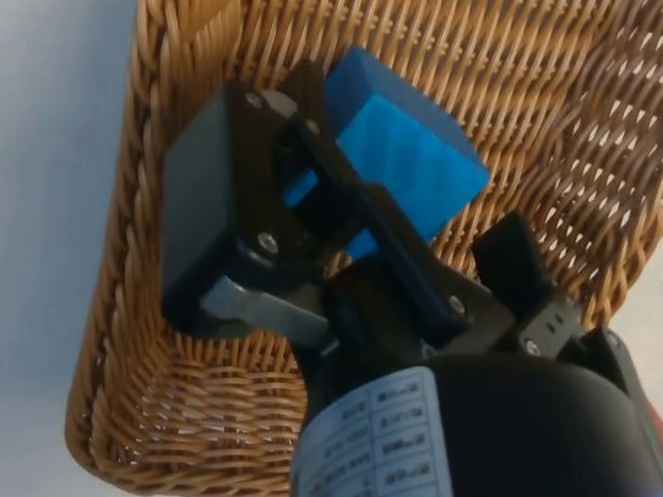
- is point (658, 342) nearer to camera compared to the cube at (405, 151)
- No
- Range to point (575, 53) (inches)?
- 11.0in, roughly.
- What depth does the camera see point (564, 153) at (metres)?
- Estimated at 0.292m.
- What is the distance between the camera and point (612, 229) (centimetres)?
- Point (612, 229) sits about 27.2cm away.
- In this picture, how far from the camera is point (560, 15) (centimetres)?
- Close to 27.0cm.
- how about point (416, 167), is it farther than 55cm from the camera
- No
